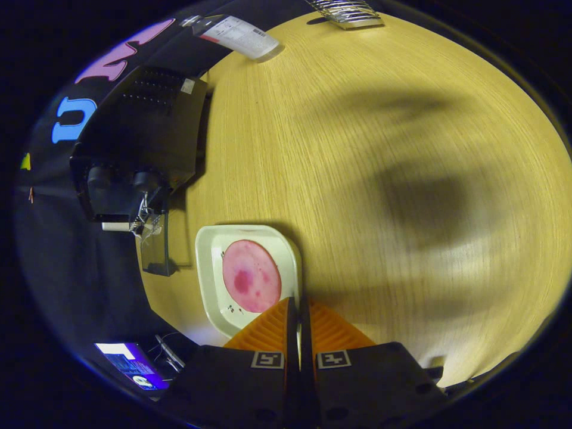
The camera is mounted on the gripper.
Query: Which is closer: the food located at (251, 276), the spot at (338, 288)?
Result: spot at (338, 288)
Query: What's the camera depth reading for the oven located at (139, 149) (centimetres)? Leave out the unit.
Result: 17.0
Query: Identify whichever of the spot at (410, 148) and the spot at (303, 252) lies farther from the camera.
Result: spot at (303, 252)
Query: Let me check the distance from the oven located at (139, 149) to the food located at (251, 276). Use centimetres. Leave out the unit.
Result: 21.1
